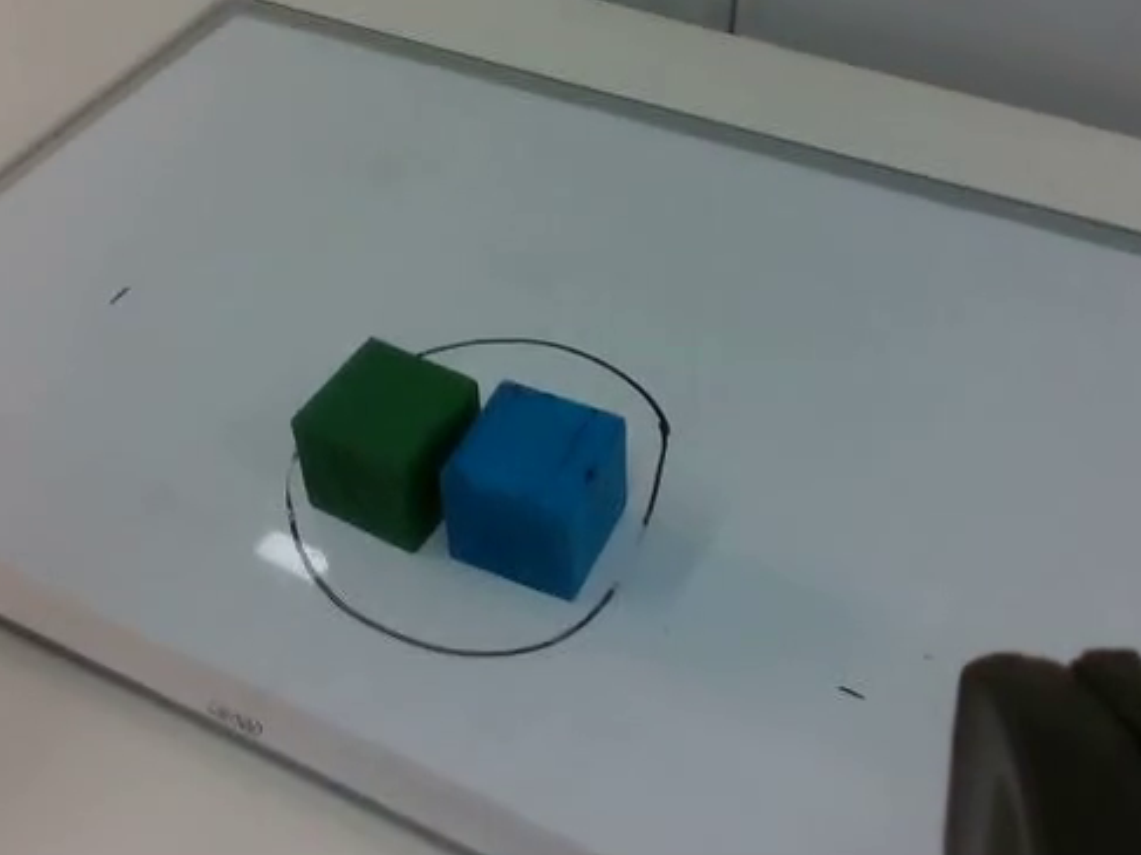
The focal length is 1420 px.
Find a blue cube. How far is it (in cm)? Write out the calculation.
Location: (533, 481)
Edge pixels: (504, 576), (563, 398)
Size in pixels = √((563 - 504)² + (576 - 398)²) = 188 px
Real size ≈ 6.6 cm
Distance from the camera = focal length × real size / size in pixels = 1420 × 6.6 / 188 = 49.9 cm
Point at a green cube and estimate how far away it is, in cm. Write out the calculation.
Location: (378, 434)
Edge pixels: (345, 520), (412, 355)
Size in pixels = √((412 - 345)² + (520 - 355)²) = 178 px
Real size ≈ 6.5 cm
Distance from the camera = focal length × real size / size in pixels = 1420 × 6.5 / 178 = 51.9 cm
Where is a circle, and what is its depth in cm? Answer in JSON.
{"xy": [425, 598], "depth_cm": 50.5}
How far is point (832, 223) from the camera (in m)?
0.65
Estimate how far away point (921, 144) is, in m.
0.70
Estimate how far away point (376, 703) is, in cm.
47.6
